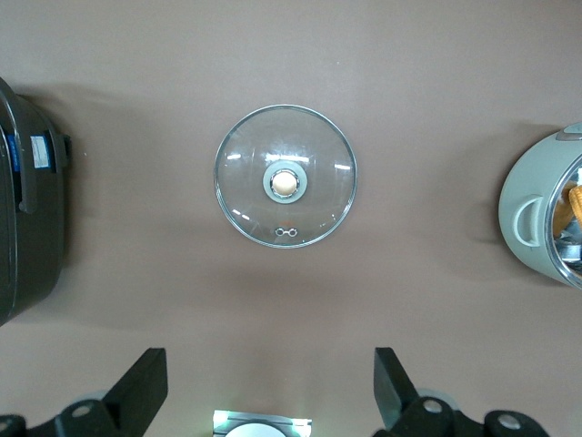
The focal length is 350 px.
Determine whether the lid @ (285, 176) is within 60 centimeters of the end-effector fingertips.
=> yes
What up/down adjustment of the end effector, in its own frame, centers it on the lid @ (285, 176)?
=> up: 9.9 centimeters
